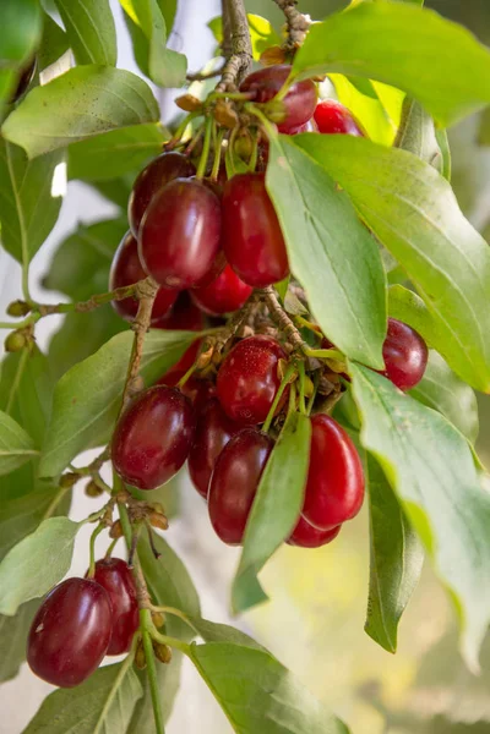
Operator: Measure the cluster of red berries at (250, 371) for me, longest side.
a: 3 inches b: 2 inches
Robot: a
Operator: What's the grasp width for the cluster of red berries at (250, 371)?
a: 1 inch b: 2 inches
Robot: b
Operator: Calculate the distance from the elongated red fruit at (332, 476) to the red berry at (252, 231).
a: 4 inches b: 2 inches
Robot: b
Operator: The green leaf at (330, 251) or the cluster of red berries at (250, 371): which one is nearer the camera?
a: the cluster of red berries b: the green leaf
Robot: b
